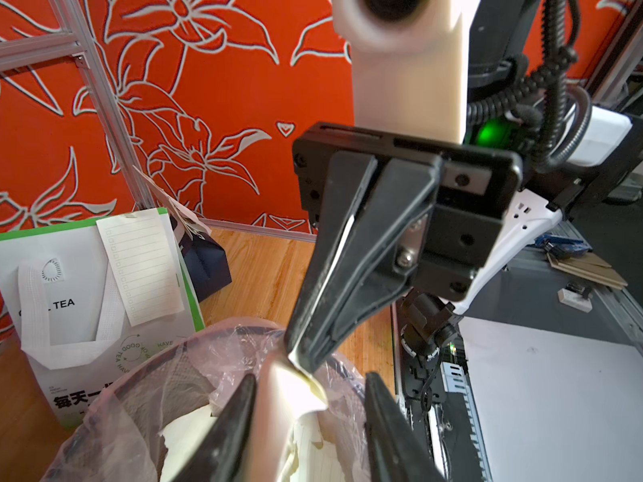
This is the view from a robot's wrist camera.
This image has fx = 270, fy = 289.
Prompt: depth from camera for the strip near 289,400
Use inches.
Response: 3.3

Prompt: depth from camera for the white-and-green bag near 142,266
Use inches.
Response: 14.0

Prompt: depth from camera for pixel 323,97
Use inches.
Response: 22.7

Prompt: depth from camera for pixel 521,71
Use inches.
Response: 6.7

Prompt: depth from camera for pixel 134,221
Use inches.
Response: 13.6

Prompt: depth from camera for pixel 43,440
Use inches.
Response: 15.4

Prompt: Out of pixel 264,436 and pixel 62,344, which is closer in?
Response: pixel 264,436

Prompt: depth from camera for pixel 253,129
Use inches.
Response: 25.2

